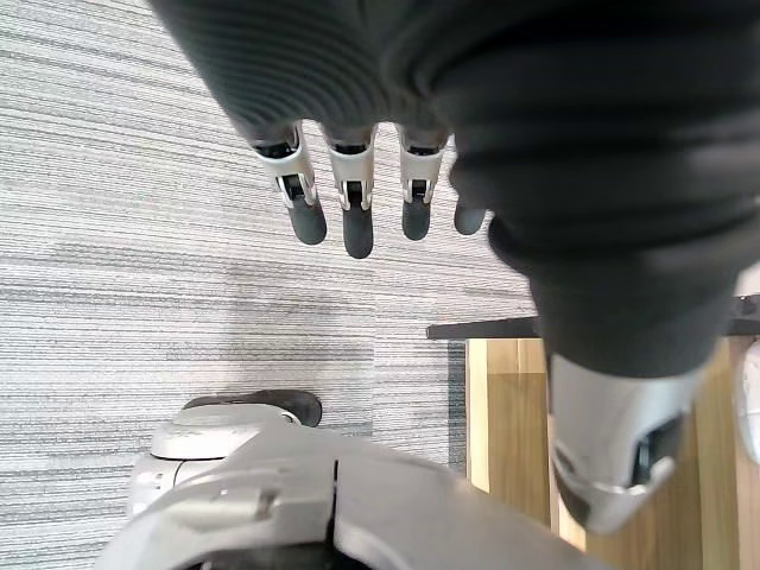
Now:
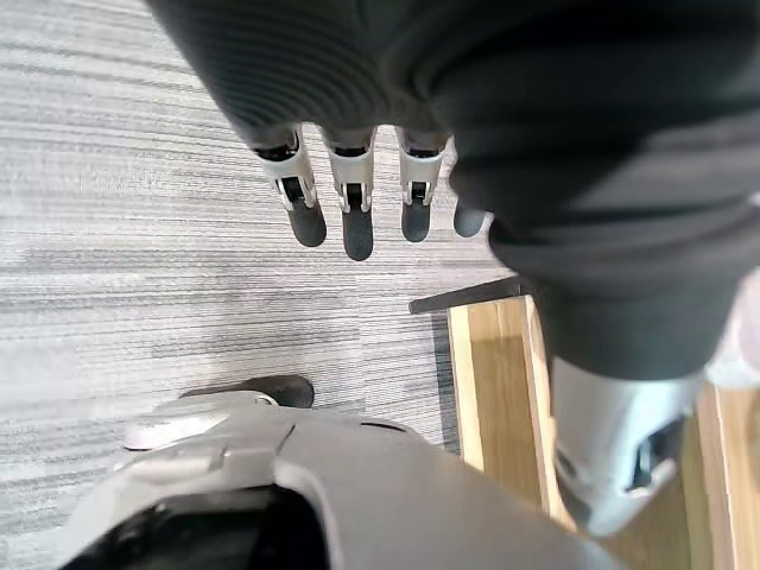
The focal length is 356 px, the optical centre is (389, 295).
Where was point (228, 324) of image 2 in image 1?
[245, 333]
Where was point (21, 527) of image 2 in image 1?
[16, 519]
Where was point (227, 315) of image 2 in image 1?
[245, 323]
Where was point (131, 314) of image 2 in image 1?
[151, 314]
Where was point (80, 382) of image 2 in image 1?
[93, 378]
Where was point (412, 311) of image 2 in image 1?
[429, 336]
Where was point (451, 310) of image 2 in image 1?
[470, 342]
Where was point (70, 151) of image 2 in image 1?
[111, 151]
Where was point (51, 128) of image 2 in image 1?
[96, 127]
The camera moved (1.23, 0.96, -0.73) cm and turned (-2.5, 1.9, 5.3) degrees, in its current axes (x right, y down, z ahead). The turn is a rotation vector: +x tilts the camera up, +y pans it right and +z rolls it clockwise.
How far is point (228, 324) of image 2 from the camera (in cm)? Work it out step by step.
Same point in image 1: (245, 333)
Lens distortion: small
With the camera's turn undone = (245, 333) rotated by (2.5, -1.9, -5.3) degrees = (235, 332)
Shift in y = 332 - 324 = 8 px, too small to triangulate
Depth by eye ~ 50.8 cm
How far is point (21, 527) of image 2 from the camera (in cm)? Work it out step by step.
Same point in image 1: (16, 519)
Lens distortion: too large to triangulate
Depth by eye ~ 40.4 cm
